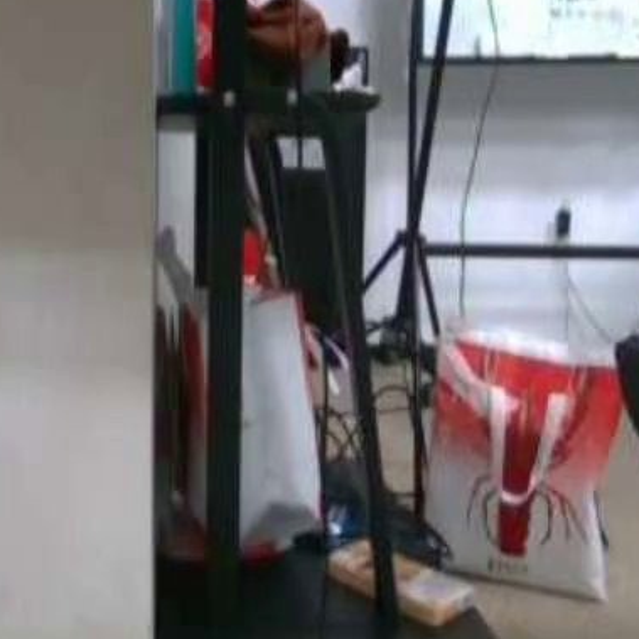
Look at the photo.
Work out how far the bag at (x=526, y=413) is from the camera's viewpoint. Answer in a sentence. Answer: Looking through the camera, the bag at (x=526, y=413) is about 128.3 cm away.
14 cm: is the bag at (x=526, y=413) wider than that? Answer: Yes
